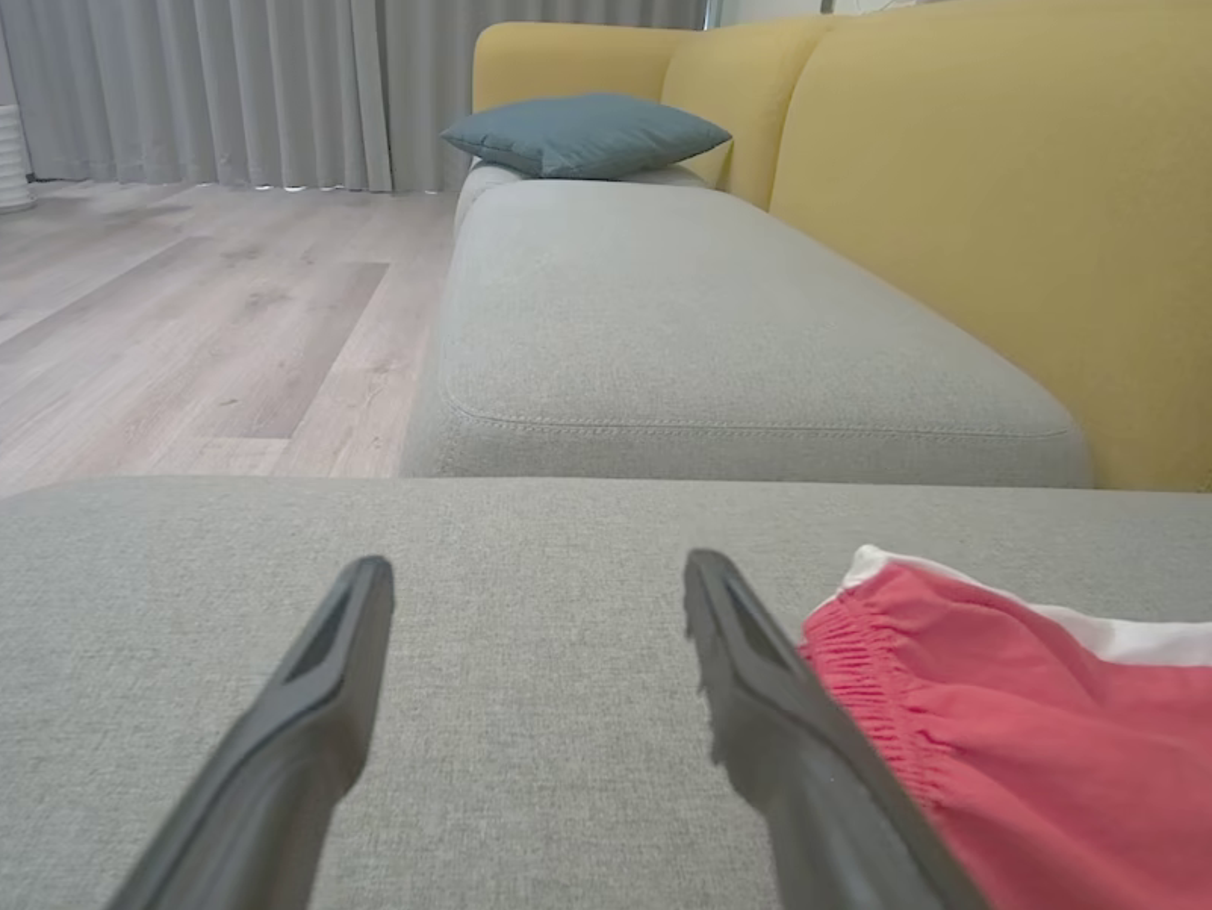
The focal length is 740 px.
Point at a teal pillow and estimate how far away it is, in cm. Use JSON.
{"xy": [598, 137], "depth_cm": 150.3}
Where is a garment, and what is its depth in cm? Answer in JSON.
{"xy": [1203, 788], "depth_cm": 15.3}
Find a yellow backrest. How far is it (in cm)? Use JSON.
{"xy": [1162, 171], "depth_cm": 57.2}
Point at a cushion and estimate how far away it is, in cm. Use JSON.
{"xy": [672, 345], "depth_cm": 61.6}
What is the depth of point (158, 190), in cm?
322.4
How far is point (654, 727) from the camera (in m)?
0.236
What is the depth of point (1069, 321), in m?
0.663
